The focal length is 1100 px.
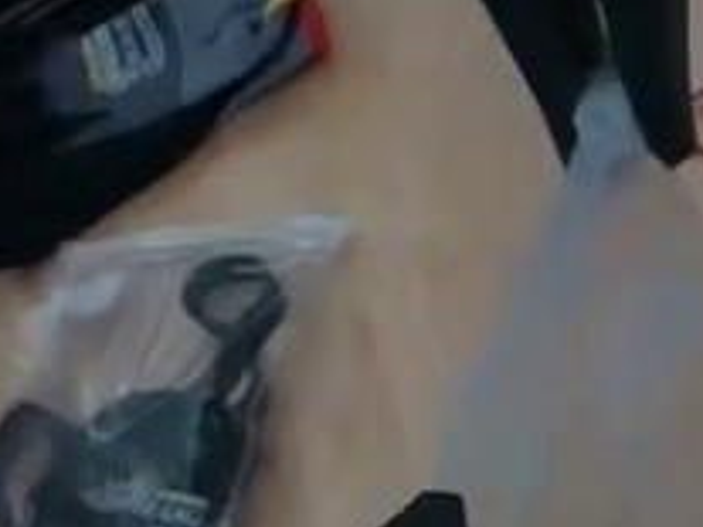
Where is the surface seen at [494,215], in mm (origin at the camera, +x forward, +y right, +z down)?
(426, 56, -18)

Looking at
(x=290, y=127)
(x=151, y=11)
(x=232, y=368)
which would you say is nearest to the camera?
(x=232, y=368)

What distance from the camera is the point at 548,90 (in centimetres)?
16.0

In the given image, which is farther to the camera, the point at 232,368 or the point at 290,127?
the point at 290,127

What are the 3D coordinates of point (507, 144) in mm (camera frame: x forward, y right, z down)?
(440, 63, -47)

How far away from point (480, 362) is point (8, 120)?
0.299m

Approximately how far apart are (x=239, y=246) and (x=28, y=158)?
5.32 inches

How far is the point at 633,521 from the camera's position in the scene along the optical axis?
339 mm

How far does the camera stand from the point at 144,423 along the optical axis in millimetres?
426

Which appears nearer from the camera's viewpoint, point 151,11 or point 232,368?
point 232,368

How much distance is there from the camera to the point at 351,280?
44.7 cm

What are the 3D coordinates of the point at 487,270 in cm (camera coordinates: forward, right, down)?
(41.6, 5.2, 0.3)

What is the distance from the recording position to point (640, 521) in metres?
0.338

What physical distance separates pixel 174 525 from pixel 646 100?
0.930 ft

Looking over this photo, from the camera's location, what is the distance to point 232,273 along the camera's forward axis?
47.1 centimetres

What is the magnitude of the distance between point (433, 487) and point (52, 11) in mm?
359

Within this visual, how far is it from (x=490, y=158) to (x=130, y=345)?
0.568ft

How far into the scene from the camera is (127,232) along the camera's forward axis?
0.527 m

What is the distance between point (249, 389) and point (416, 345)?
2.63 inches

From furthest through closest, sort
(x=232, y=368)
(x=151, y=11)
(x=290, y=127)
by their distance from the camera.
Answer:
(x=151, y=11) > (x=290, y=127) > (x=232, y=368)

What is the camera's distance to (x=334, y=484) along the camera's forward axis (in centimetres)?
40.5

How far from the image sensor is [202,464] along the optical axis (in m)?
0.403
